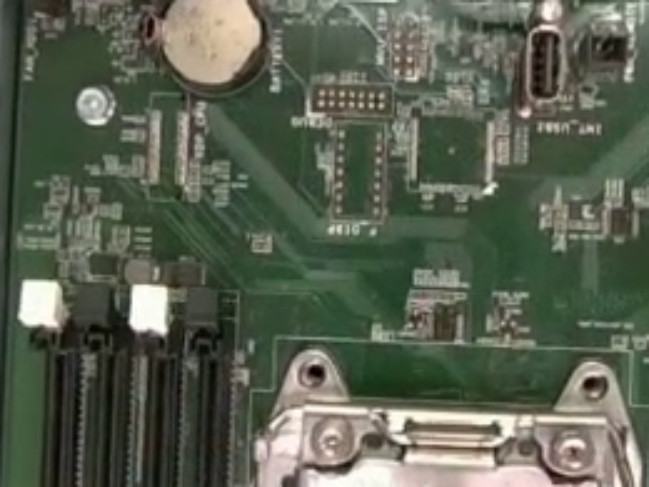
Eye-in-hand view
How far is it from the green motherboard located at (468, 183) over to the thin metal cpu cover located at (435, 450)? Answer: ~53 millimeters
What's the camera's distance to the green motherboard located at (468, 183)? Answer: ~198 millimeters
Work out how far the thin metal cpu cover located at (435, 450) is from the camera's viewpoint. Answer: ~190 millimeters
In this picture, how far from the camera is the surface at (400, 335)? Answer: ~198 millimeters
